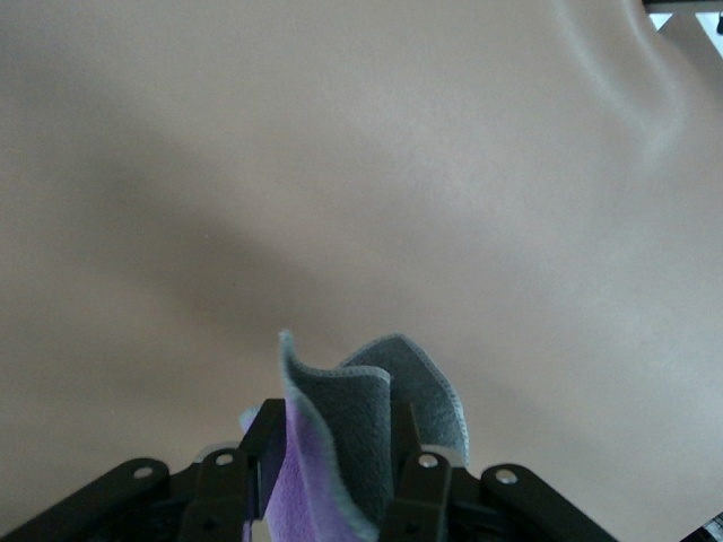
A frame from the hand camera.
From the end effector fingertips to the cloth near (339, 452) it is 0.014 m.
